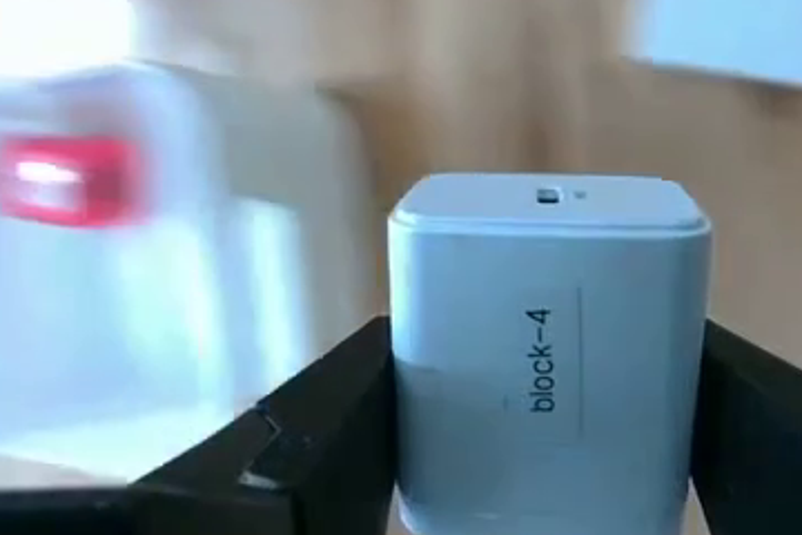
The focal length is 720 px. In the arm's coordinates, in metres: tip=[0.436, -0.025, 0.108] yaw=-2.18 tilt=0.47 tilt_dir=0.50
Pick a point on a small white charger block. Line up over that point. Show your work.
Small white charger block: pixel (546, 360)
Where the gripper would land: (555, 356)
Error right in the picture ≈ 0.007 m
Error up in the picture ≈ 0.007 m
Picture right, in the arm's axes = (cos(yaw), sin(yaw)) = (cos(-2.18), sin(-2.18)) = (-0.572, -0.820)
Picture up, in the arm's axes = (-sin(yaw), cos(yaw)) = (0.820, -0.572)
Move = error right × picture right + error up × picture up = 0.007 × (-0.572, -0.820) + 0.007 × (0.820, -0.572) = (0.002, -0.010) m
Target = tip + move = (0.436, -0.025) + (0.002, -0.010) = (0.438, -0.035) m
Distance to move = √(0.002² + (-0.010)²) = 0.010 m
Lined up before moving (within 0.02 m)? 0.010 < 0.02, so yes
